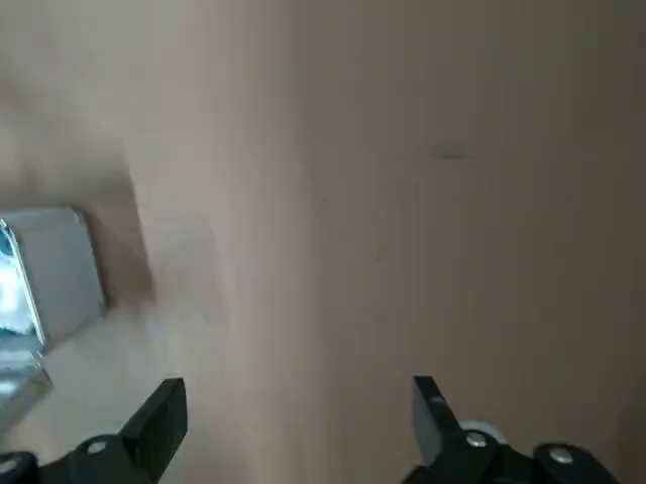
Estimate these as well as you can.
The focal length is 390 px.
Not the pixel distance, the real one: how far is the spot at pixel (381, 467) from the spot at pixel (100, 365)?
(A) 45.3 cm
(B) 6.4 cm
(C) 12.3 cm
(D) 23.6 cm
(A)
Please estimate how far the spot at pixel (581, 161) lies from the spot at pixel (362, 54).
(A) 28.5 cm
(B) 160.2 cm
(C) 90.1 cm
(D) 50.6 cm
(A)
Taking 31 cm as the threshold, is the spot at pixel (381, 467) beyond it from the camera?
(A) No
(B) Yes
(B)
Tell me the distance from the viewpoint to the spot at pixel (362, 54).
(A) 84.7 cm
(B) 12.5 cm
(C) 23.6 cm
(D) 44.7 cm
(D)
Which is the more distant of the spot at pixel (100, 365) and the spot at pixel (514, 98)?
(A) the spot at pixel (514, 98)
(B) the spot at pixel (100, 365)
(B)
